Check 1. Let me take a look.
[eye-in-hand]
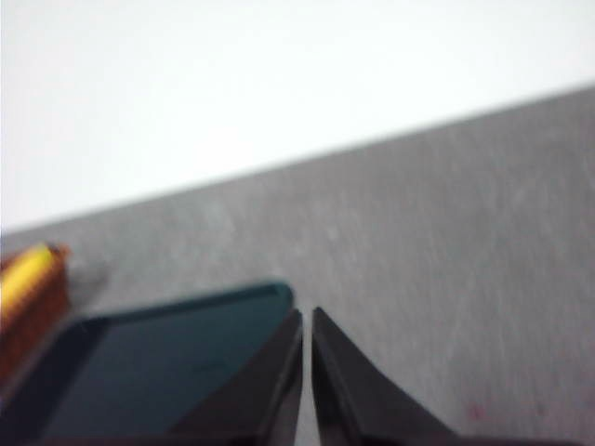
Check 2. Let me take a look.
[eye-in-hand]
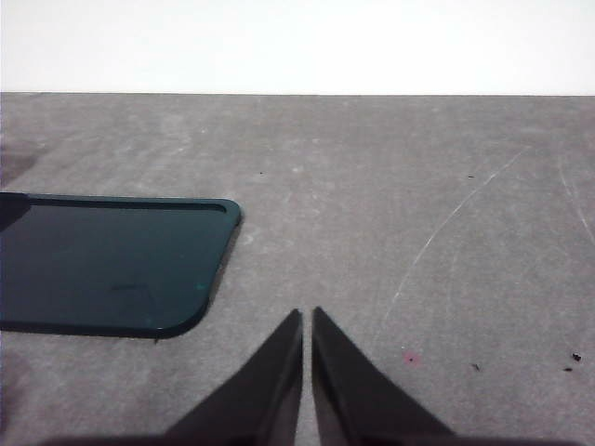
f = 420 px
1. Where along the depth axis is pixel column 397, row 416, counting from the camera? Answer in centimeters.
7.0
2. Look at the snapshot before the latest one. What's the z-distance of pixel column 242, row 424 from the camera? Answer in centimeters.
6.8
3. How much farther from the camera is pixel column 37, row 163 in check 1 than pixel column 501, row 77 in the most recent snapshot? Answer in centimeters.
13.1
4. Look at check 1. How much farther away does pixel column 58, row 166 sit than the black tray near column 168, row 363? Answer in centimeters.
41.1
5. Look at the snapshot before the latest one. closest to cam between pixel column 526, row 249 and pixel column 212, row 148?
pixel column 526, row 249
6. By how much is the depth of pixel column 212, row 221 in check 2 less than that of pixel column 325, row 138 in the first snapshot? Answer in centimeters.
35.2
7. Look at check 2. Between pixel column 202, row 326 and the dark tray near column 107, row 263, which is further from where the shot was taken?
dark tray near column 107, row 263
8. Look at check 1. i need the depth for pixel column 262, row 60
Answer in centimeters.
67.4
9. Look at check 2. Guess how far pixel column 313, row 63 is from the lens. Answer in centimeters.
66.8
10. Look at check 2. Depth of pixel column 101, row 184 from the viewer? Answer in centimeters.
44.1
